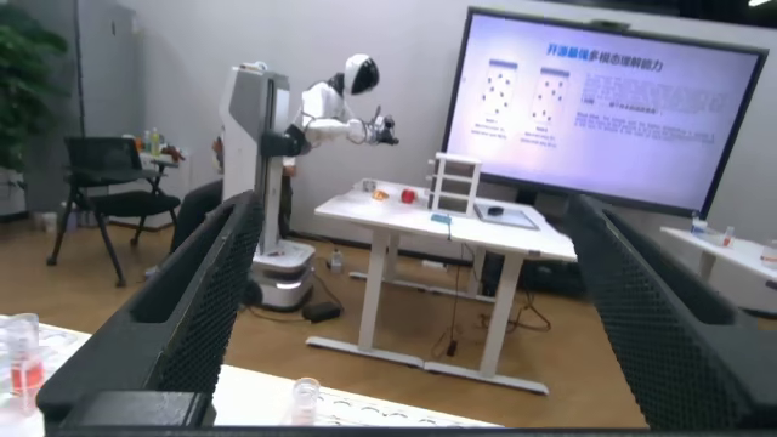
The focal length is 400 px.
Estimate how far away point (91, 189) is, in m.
2.556
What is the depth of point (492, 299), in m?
2.807
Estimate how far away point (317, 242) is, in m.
3.600
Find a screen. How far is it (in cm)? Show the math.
Position in the image: (607, 103)
Opposite edges: (454, 85), (736, 134)
Apparent size = √((736 − 454)² + (134 − 85)²) = 286 px
Actual size ≈ 192.2 cm
Distance = focal length × actual size ÷ apparent size = 400 × 192.2 ÷ 286 = 268.8 cm
